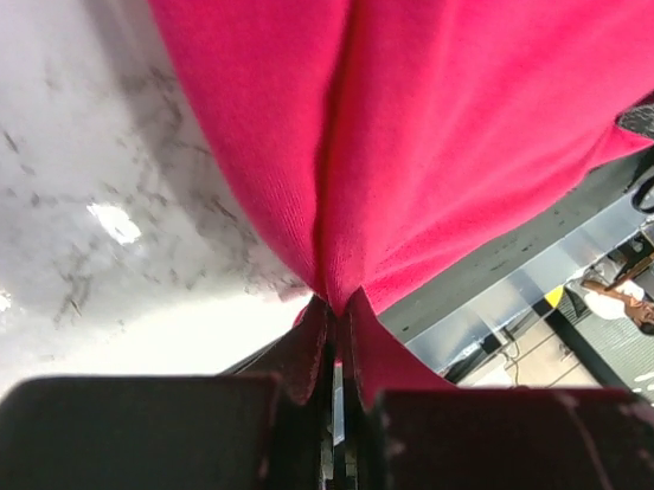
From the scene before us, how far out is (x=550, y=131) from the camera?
0.451 feet

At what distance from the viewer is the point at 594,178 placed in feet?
0.927

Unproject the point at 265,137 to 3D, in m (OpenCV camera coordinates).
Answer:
(-0.011, -0.019, 0.083)

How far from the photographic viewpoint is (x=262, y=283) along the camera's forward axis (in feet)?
0.476

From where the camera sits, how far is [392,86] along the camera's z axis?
8.3 centimetres

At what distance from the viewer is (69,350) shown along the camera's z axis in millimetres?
114

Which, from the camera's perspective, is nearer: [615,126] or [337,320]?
[337,320]

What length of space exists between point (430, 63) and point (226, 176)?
4.3cm

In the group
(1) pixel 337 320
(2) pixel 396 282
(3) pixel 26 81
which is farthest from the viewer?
(2) pixel 396 282

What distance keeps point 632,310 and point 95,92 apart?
3.837 metres

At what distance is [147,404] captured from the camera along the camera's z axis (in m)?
0.033

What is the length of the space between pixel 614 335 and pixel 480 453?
4.104 metres

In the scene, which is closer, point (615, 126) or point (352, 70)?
point (352, 70)

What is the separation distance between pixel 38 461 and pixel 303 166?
69mm

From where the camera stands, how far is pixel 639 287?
120.50 inches

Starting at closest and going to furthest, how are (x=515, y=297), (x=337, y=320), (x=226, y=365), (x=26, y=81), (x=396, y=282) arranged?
(x=26, y=81) < (x=337, y=320) < (x=396, y=282) < (x=226, y=365) < (x=515, y=297)

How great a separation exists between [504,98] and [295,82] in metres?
0.061

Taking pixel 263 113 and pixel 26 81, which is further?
pixel 263 113

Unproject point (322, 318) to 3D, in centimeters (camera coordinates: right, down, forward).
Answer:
(-0.1, 1.7, 11.0)

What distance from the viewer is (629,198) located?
409 millimetres

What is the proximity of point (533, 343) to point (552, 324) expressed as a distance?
1.027ft

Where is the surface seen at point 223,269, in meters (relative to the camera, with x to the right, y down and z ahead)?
(-0.027, 0.006, 0.125)

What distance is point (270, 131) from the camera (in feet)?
0.273
